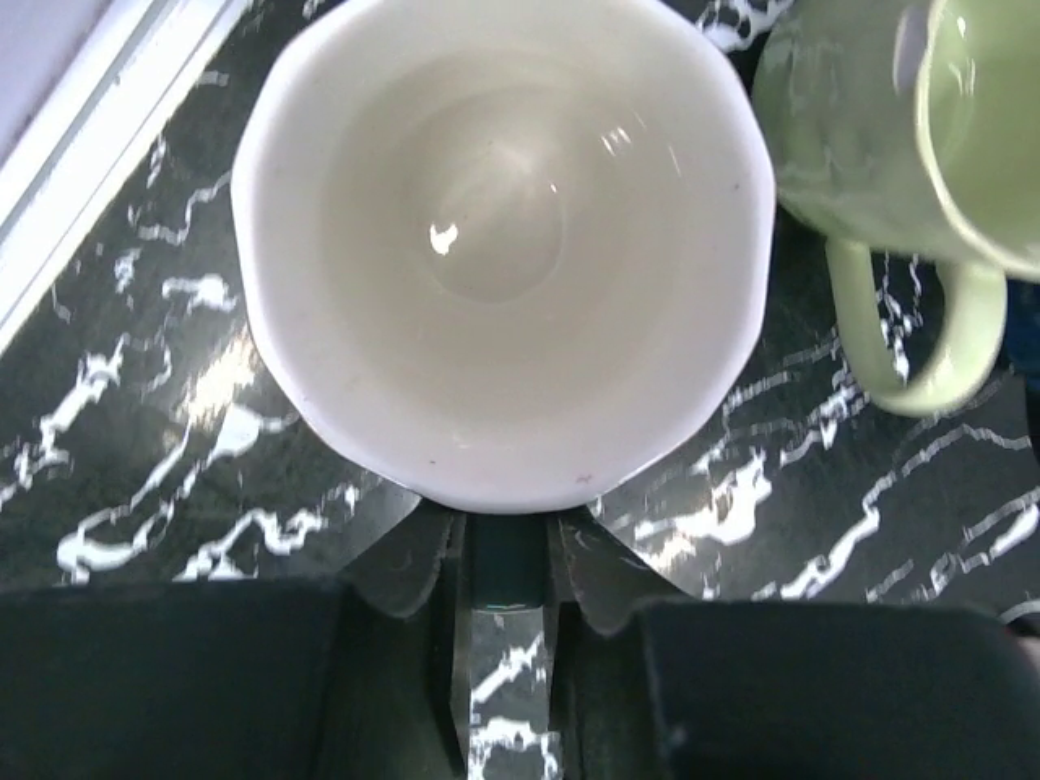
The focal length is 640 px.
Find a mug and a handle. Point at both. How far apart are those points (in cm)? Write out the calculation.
Mug: at (504, 203), depth: about 12.9 cm
Handle: at (954, 372), depth: about 15.2 cm
Offset in the image plane: about 11.4 cm
Depth offset = 15.2 - 12.9 = 2.3 cm
Straight-line distance = sqrt(offset in the image plane^2 + depth offset^2) = sqrt(11.4^2 + 2.3^2) = 11.6 cm
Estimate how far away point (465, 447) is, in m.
0.112
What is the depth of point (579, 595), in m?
0.075
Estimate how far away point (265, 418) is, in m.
0.219
